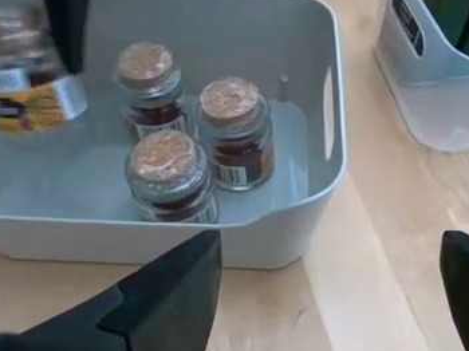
Fingertips to the small round jar at pixel (168, 174): how far? (Unit: cm) Format: JSON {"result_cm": 11.1}
How far ahead of the fingertips, along the gripper's axis, is the grey bin at pixel (36, 196)? (Unit: cm) Format: JSON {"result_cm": 13.4}
What's the left-right separation from the fingertips to the grey bin at pixel (36, 196)? (Unit: cm) Format: JSON Positive means right. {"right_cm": -16.0}
